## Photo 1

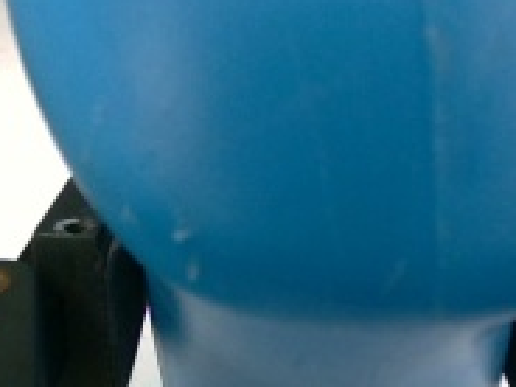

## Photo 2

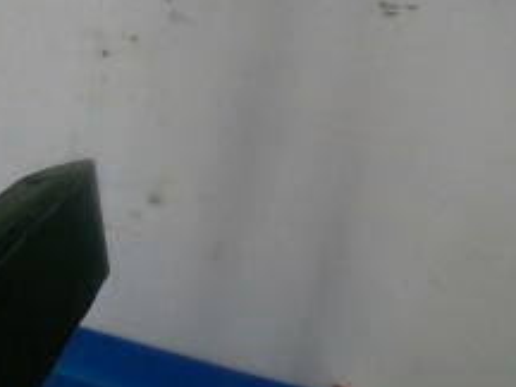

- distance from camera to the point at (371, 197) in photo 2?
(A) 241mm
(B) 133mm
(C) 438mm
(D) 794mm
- A
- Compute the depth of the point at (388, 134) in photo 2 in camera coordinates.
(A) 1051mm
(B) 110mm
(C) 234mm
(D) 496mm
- C
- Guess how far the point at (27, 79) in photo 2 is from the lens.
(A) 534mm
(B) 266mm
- B
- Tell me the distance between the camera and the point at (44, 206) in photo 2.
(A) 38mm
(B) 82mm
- B
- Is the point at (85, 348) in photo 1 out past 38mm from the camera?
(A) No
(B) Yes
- B
